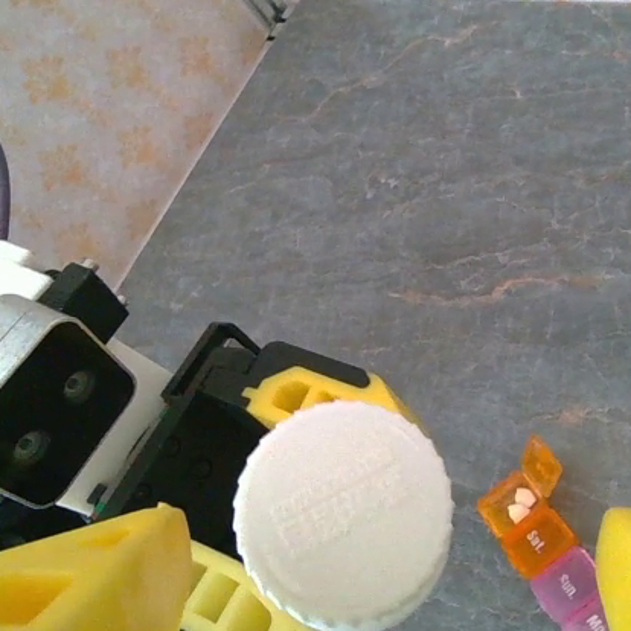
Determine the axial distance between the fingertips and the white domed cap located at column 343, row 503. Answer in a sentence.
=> Depth-wise, along the approach, the white domed cap located at column 343, row 503 lies in front of the fingers by 0.015 m.
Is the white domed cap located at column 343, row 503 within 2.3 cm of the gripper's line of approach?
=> Yes
